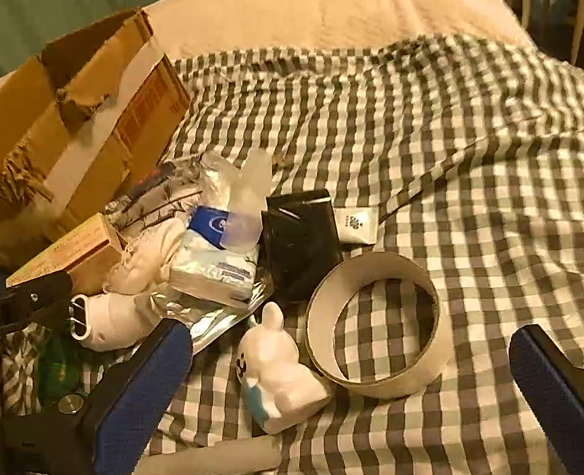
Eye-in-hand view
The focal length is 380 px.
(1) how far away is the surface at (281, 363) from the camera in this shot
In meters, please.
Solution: 0.199 m
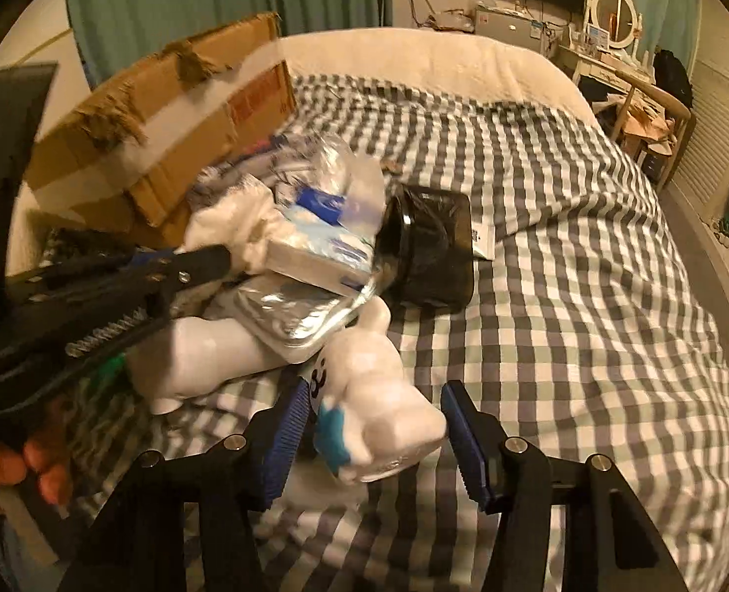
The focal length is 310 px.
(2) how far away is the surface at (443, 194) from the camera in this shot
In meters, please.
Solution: 0.167 m
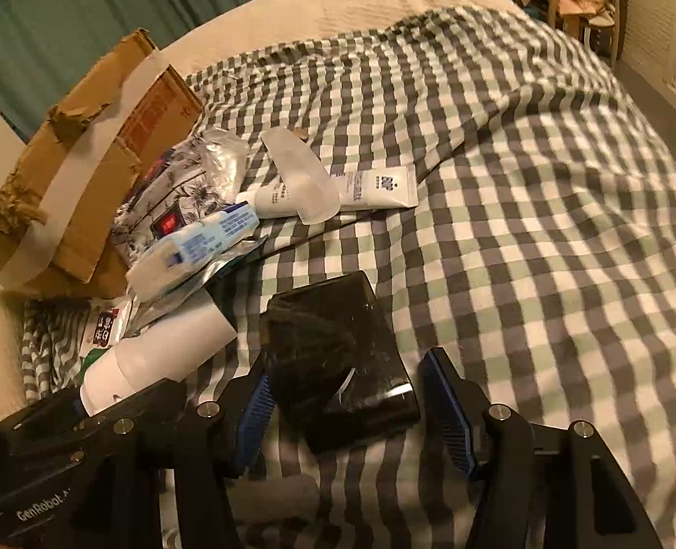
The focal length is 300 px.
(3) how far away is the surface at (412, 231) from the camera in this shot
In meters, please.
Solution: 0.148 m
